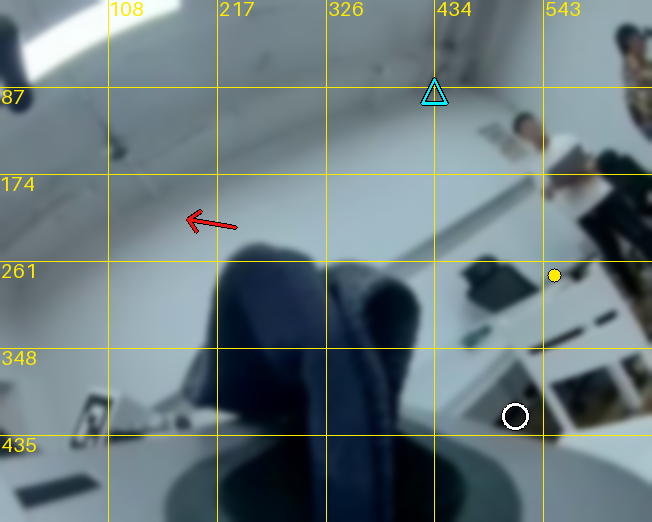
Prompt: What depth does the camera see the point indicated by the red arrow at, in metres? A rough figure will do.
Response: 2.1 metres.

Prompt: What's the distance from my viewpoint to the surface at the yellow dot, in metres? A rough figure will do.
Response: 1.5 metres.

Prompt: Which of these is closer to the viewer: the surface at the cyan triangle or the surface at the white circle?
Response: The surface at the white circle.

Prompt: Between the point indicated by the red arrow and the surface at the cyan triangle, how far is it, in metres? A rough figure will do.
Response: 3.0 metres.

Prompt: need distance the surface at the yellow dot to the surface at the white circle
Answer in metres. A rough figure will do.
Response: 1.1 metres.

